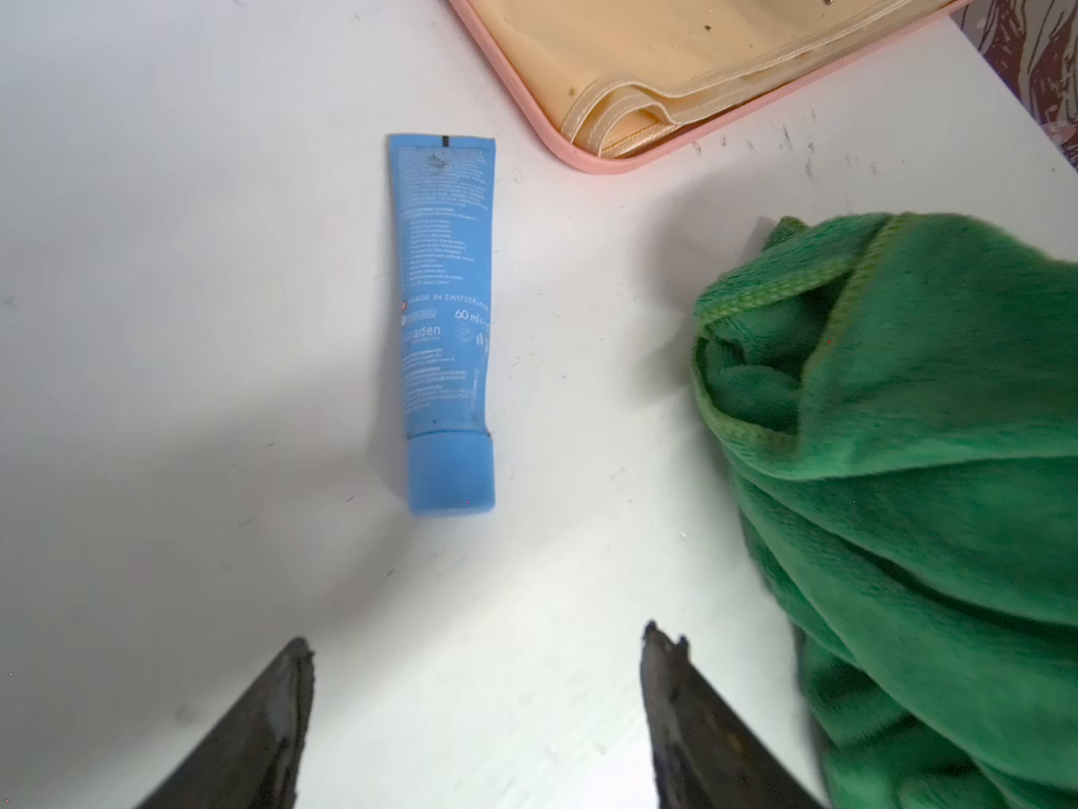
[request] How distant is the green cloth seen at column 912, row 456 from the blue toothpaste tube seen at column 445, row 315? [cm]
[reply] It's about 13.5 cm.
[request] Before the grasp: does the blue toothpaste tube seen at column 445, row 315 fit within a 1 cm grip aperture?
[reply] No.
